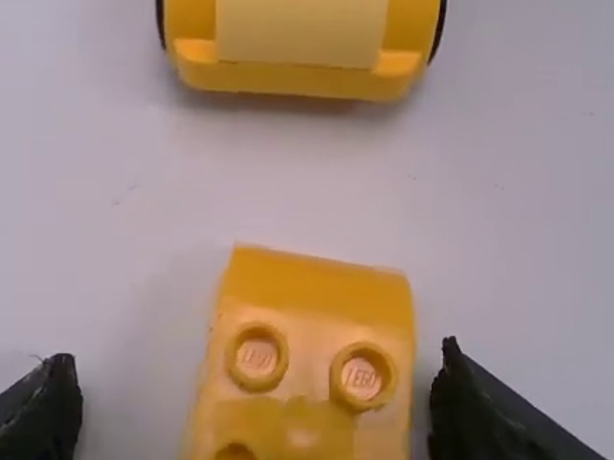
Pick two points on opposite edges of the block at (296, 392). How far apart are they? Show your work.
Actual size ≈ 3.1 cm
Endpoints: (200, 382), (411, 406)
Size in pixels = √((411 - 200)² + (406 - 382)²) = 212 px
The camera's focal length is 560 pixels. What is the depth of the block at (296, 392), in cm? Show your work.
Depth = focal length · actual size / size in pixels = 560 · 3.1 / 212 = 8.2 cm
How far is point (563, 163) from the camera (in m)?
0.124
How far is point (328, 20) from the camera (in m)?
0.105
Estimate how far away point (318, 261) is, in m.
0.096
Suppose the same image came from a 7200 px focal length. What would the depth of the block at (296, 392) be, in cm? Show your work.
Depth = focal length · actual size / size in pixels = 7200 · 3.1 / 212 = 105.3 cm
